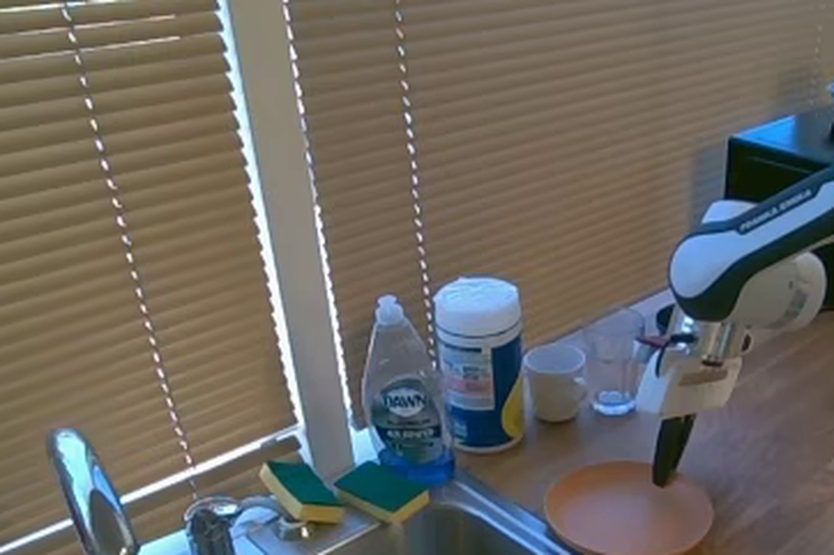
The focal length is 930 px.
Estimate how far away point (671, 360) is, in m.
1.031
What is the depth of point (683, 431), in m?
1.126
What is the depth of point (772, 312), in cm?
96.9
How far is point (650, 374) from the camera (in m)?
1.038
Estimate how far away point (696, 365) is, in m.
1.074
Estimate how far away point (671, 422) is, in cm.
111.2
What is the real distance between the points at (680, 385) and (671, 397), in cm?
2.1
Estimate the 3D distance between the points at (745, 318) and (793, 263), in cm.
7.7
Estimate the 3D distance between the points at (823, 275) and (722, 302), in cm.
14.0
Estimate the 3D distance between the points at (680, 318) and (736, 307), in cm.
13.8
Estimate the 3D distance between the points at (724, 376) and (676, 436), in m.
0.111
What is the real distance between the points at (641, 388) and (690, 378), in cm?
6.9
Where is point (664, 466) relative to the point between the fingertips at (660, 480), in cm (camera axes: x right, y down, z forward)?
0.4, -1.8, -1.7
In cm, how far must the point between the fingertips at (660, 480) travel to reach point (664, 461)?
3.1
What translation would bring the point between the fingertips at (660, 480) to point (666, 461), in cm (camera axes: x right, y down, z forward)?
0.6, -2.4, -2.1
